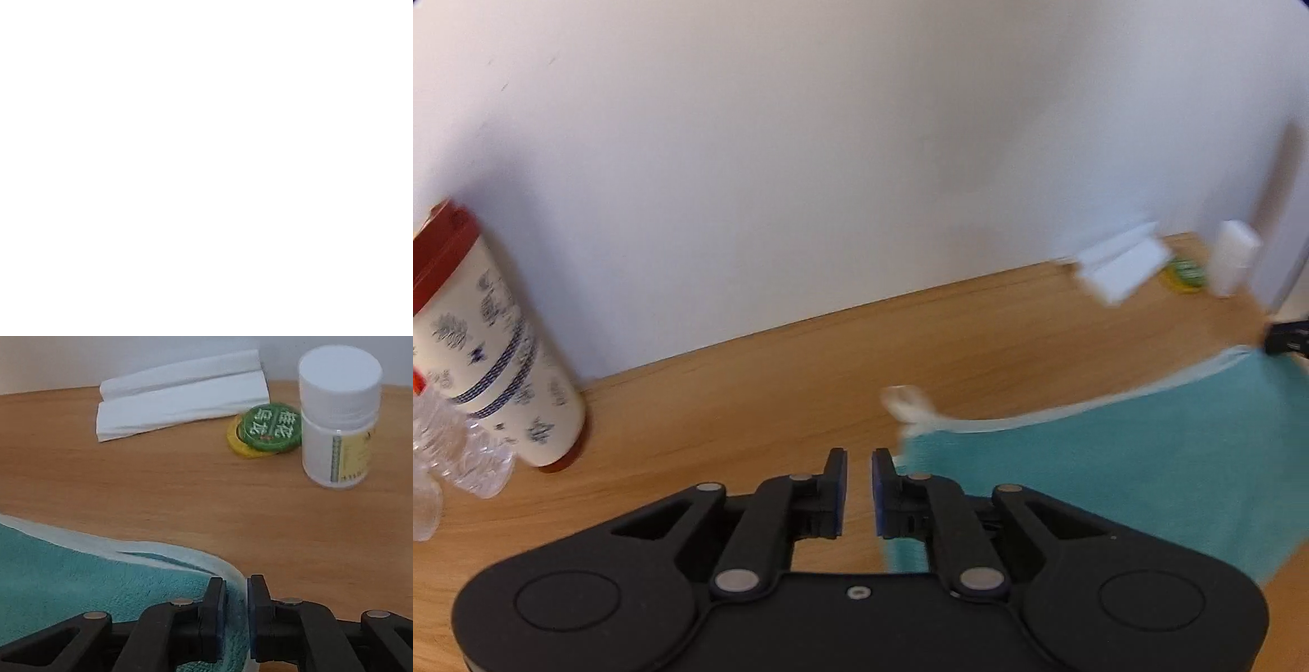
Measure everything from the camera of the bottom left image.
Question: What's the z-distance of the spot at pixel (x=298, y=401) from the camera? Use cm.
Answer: Depth: 23.8 cm.

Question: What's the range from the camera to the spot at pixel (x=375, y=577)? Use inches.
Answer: It's about 6.0 in away.

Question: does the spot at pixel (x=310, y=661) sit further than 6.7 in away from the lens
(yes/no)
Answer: No.

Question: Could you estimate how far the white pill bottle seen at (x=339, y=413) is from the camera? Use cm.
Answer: I'd say 15.8 cm.

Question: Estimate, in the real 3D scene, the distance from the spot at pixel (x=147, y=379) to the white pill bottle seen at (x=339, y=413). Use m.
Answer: Roughly 0.149 m.

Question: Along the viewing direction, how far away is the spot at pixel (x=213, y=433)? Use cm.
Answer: Roughly 23.5 cm.

